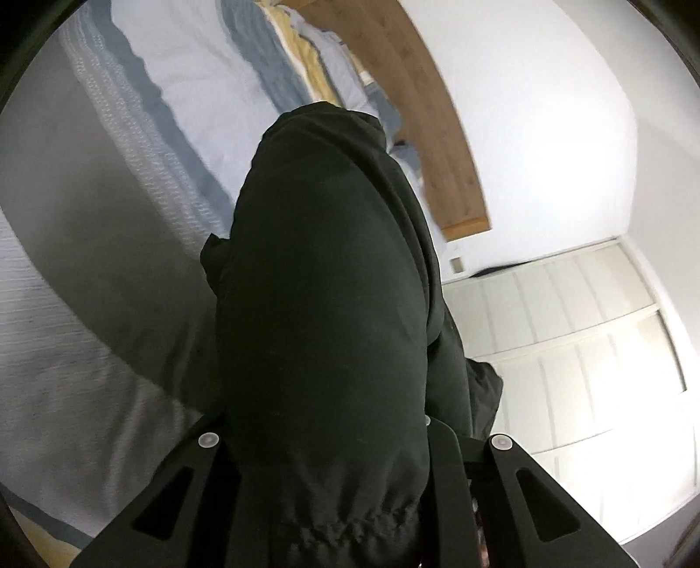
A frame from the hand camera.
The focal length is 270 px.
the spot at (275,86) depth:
0.50 metres
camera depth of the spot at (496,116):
1.08 metres
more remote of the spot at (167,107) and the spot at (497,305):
the spot at (497,305)
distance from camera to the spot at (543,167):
1.24 metres
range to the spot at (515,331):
1.60 metres
